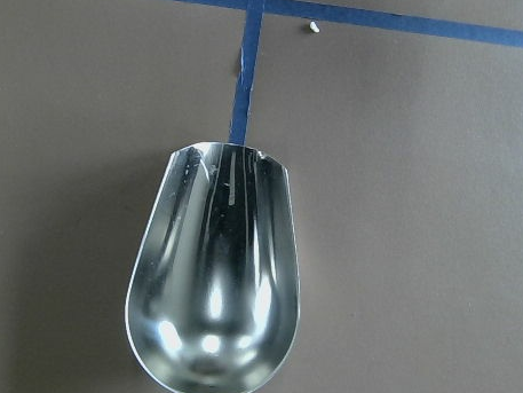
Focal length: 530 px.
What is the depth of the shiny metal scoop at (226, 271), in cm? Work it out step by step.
True size ≈ 9.7 cm
Opposite edges: (133, 271), (296, 271)
Size in the image = 296 - 133 = 163 px
Depth = focal length · true size / size in the image = 530 · 9.7 / 163 = 31.5 cm
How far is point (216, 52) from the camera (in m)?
0.331
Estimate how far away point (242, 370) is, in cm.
29.8
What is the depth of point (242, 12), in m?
0.330
